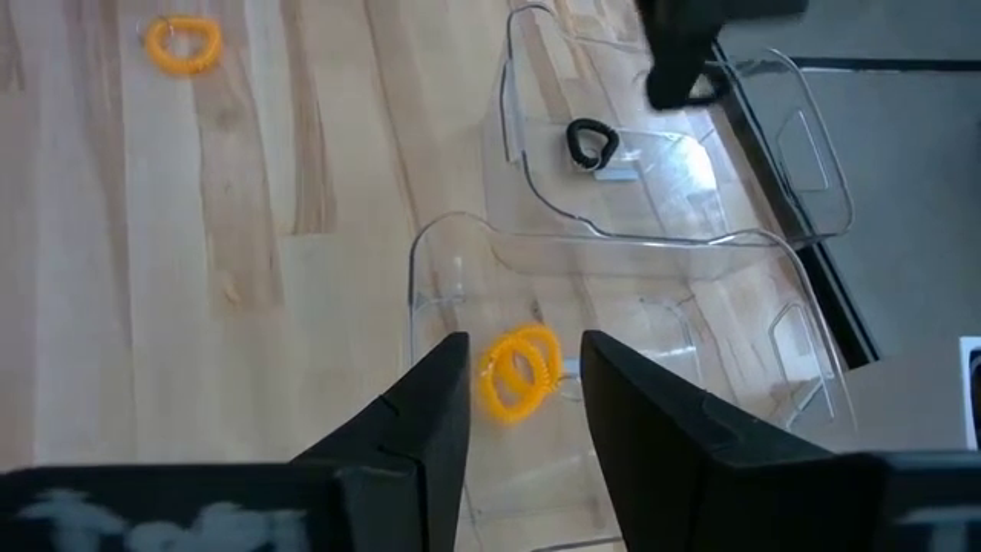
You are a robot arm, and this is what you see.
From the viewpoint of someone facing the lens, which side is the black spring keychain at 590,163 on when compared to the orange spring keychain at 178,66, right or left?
Left.

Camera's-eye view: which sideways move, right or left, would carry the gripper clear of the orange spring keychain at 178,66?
Right.

